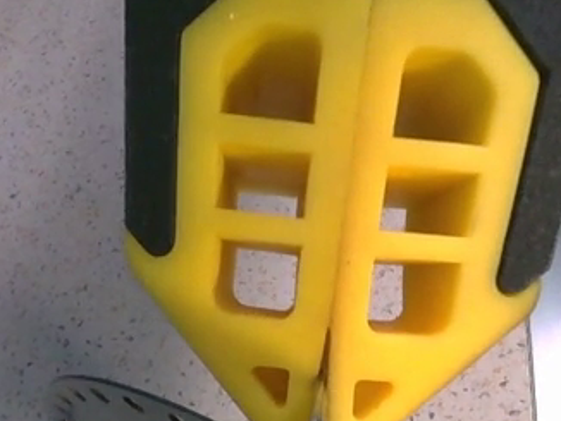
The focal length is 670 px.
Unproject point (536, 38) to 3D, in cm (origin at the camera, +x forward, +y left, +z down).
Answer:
(7.2, -2.7, -1.8)

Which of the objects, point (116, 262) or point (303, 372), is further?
point (116, 262)

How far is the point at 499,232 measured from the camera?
77 millimetres

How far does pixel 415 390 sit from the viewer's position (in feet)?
0.272

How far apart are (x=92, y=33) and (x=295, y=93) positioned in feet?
1.395

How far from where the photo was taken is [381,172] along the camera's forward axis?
0.249ft

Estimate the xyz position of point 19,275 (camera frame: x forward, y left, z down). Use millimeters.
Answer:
(371, 144, 36)

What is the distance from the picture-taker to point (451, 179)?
0.079 meters

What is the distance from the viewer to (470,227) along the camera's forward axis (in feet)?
0.255

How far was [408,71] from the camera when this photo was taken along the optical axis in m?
0.077

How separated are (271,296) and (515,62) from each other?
272 millimetres

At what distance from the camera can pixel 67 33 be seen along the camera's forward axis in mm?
480

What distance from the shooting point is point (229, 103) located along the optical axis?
0.079 m

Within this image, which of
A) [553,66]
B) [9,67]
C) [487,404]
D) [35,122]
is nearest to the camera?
[553,66]

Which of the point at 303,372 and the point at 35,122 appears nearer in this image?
the point at 303,372

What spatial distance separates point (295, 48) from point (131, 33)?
18 mm

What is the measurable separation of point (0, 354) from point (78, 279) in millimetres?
55

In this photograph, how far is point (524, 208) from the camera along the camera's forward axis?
0.077 m

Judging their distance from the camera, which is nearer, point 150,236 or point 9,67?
point 150,236

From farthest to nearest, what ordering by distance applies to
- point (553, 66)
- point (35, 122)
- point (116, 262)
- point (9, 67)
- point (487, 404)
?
point (9, 67)
point (35, 122)
point (116, 262)
point (487, 404)
point (553, 66)

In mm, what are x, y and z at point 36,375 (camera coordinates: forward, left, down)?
(335, 123, 84)

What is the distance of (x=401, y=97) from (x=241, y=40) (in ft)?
0.076
